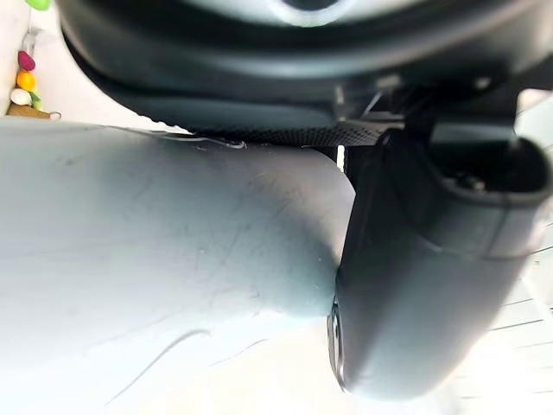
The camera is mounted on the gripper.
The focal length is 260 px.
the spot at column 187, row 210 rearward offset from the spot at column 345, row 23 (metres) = 0.021
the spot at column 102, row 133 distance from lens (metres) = 0.061
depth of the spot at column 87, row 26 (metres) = 0.043
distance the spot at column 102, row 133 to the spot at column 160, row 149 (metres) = 0.013
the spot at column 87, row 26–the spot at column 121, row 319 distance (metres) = 0.053
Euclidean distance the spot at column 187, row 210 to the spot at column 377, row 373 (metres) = 0.063
